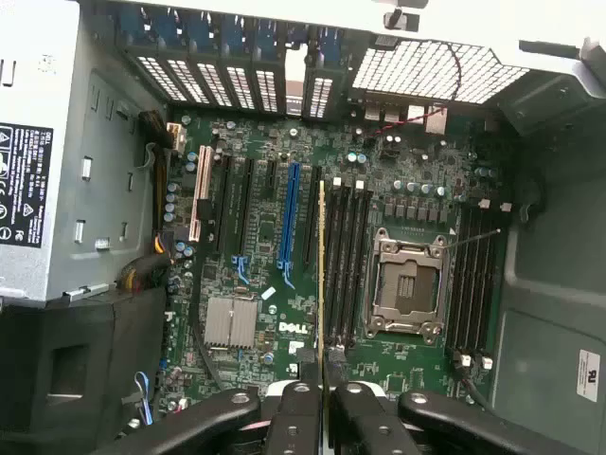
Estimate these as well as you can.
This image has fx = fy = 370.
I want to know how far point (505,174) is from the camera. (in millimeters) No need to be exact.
354 millimeters
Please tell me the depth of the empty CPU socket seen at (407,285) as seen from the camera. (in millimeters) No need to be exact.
348 millimeters
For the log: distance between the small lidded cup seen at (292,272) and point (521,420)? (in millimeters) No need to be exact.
Can't see any small lidded cup
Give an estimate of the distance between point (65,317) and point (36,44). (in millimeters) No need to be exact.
149 millimeters
